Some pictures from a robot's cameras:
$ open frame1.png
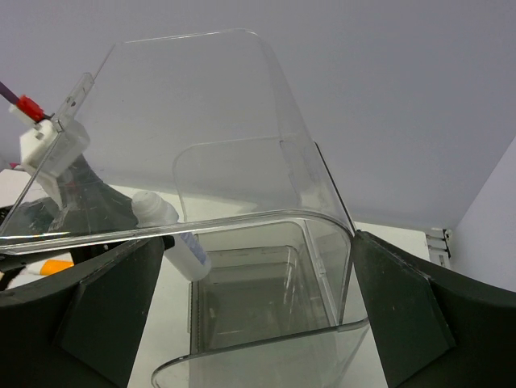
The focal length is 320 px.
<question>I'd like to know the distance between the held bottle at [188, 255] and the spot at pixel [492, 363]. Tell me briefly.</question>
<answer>My estimate is 36.5 centimeters.</answer>
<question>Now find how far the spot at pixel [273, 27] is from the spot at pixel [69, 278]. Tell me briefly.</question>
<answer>About 49.4 centimeters apart.</answer>
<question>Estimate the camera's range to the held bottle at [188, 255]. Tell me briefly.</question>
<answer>Estimated at 39.9 centimeters.</answer>
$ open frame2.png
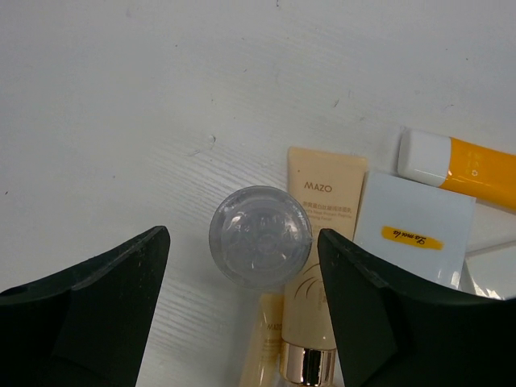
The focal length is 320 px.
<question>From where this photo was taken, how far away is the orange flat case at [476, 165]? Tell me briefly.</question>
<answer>Approximately 20.2 centimeters.</answer>
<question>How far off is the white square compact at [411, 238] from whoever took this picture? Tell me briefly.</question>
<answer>That's 20.2 centimeters.</answer>
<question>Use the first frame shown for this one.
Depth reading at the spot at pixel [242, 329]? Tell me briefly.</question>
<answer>It's roughly 49.7 centimeters from the lens.</answer>
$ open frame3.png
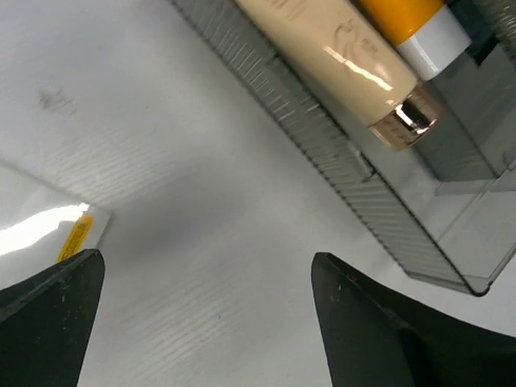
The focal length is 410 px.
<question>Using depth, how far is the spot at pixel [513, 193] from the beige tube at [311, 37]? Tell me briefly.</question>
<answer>It comes to 15.2 centimeters.</answer>
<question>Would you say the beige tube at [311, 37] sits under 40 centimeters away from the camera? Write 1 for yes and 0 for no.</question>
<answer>1</answer>
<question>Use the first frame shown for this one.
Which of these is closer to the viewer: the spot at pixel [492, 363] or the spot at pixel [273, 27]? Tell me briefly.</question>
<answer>It's the spot at pixel [492, 363].</answer>
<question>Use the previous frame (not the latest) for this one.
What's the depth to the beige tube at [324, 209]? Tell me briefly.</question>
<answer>It's 19.9 centimeters away.</answer>
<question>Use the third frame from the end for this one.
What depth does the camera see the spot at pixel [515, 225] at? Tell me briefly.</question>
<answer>The depth is 49.5 centimeters.</answer>
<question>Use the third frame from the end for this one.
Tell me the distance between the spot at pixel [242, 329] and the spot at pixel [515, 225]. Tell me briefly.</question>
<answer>Straight line: 46.0 centimeters.</answer>
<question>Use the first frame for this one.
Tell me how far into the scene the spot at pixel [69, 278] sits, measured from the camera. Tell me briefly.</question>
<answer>Looks like 8.8 centimeters.</answer>
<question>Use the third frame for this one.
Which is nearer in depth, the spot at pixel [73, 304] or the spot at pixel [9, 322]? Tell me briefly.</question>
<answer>Should be the spot at pixel [9, 322].</answer>
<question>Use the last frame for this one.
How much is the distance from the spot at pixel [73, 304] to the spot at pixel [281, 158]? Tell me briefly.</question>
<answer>It comes to 19.2 centimeters.</answer>
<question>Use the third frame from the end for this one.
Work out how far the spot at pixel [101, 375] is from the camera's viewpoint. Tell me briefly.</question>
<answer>9.4 centimeters or so.</answer>
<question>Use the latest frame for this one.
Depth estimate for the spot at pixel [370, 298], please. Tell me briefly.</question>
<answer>Around 9.9 centimeters.</answer>
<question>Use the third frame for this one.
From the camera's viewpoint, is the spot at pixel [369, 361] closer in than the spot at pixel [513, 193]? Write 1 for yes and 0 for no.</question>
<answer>1</answer>
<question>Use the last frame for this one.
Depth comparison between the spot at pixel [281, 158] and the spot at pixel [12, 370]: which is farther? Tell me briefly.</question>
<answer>The farther one is the spot at pixel [281, 158].</answer>
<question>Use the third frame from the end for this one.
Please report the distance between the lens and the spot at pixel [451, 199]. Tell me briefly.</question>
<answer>Maybe 63.4 centimeters.</answer>
